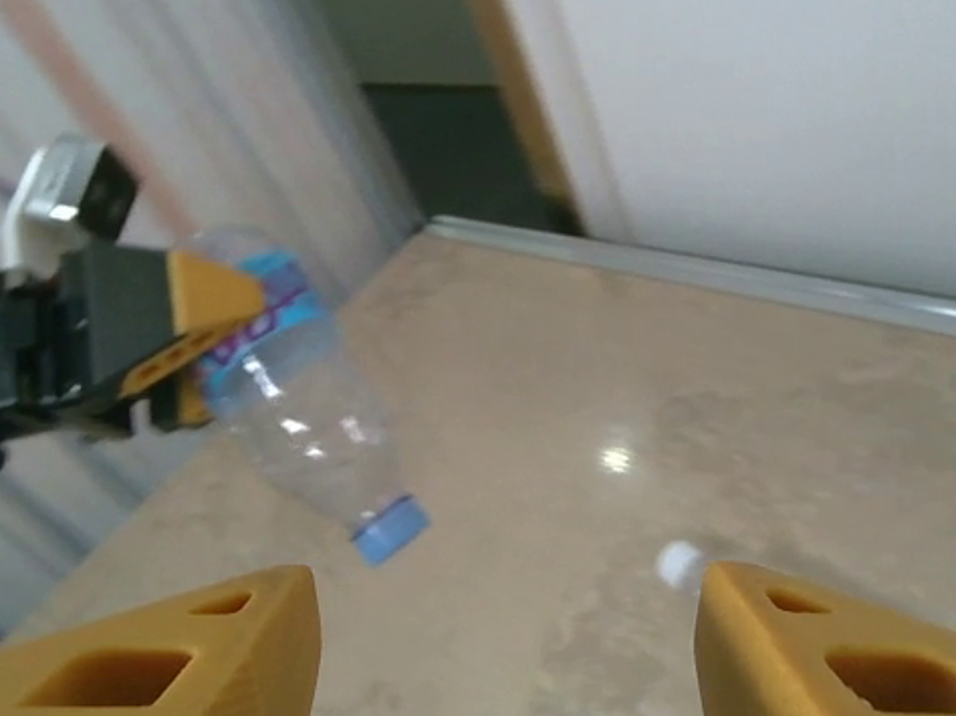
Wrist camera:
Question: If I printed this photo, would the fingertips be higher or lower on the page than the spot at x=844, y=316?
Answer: Lower.

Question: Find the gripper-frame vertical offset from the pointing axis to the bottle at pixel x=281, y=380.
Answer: Down 4.0 in.

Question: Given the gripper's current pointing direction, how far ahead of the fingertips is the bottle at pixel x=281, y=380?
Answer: 8.4 in.

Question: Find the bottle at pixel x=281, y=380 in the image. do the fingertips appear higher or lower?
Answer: Lower.

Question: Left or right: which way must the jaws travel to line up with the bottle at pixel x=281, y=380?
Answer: Left.

